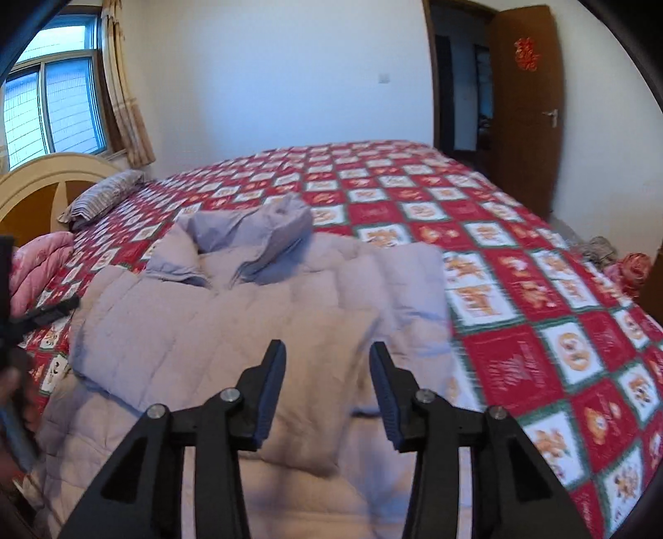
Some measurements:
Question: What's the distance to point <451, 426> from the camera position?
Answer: 0.060 m

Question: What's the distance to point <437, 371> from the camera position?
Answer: 0.164 m

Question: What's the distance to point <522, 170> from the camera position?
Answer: 1.583 m

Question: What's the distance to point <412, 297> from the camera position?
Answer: 0.213 m

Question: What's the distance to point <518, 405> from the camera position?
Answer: 0.154 m

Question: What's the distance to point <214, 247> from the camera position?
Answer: 0.386 m

